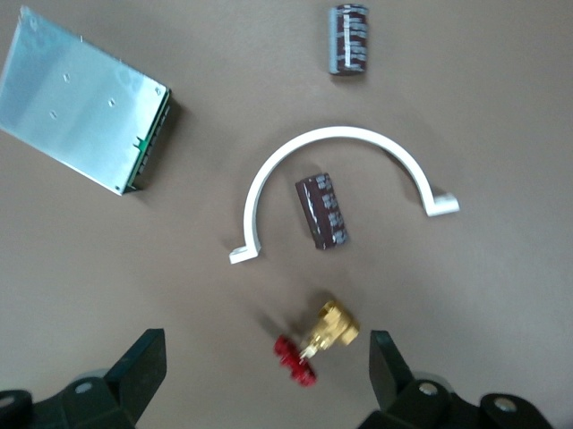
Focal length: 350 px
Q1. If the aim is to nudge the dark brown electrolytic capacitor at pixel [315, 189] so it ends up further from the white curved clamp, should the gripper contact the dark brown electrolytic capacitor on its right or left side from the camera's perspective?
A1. Right.

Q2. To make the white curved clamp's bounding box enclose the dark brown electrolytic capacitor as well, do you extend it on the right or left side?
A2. Left.

